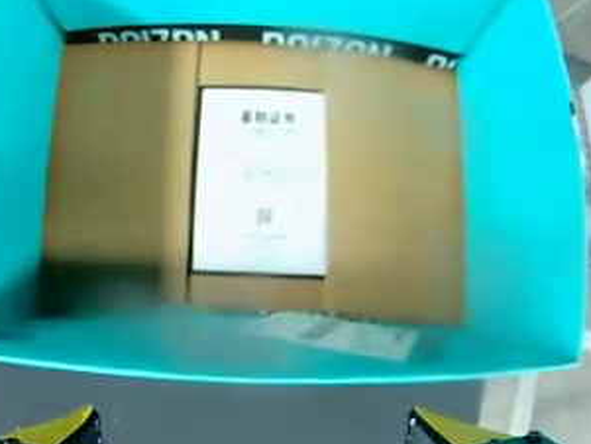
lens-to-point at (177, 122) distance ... 34.9 centimeters
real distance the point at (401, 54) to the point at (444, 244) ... 18.0 centimeters
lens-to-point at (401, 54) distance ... 36.2 centimeters
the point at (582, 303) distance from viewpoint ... 21.0 centimeters
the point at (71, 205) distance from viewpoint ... 33.2 centimeters
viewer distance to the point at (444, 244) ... 35.7 centimeters
